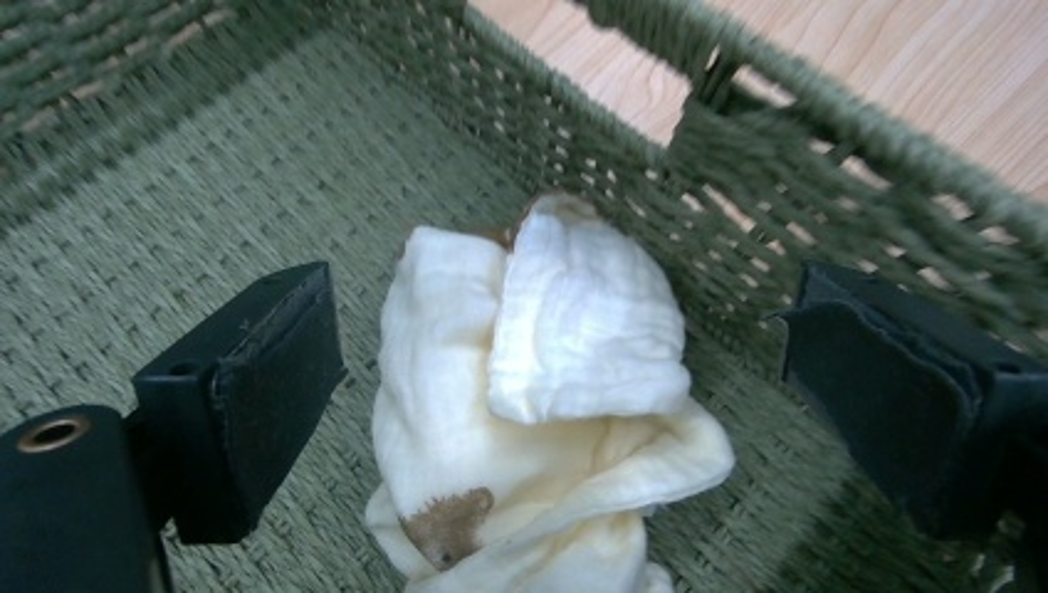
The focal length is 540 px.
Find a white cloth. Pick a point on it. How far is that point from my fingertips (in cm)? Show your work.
Where the fingertips would meet: pixel (572, 306), depth ≈ 11.2 cm
White cloth: pixel (510, 500), depth ≈ 14.3 cm
Forward = object depth - fingertip depth = 14.3 - 11.2 = 3.1 cm
Right of the fingertips ≈ -1.4 cm
Down from the fingertips ≈ 5.2 cm
Straight-line distance = √(forward² + right² + down²) = √(3.1² + (-1.4)² + 5.2²) = 6.2 cm
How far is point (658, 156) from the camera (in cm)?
14.9
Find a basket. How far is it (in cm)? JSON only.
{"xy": [240, 137], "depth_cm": 23.8}
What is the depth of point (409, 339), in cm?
16.3
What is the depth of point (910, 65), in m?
0.258
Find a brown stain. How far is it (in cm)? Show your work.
Location: (441, 525)
Opposite edges: (415, 547), (490, 510)
Size in pixels = √((490 - 415)² + (547 - 510)²) = 84 px
Physical size ≈ 2.2 cm
Distance = focal length × physical size / size in pixels = 540 × 2.2 / 84 = 14.1 cm
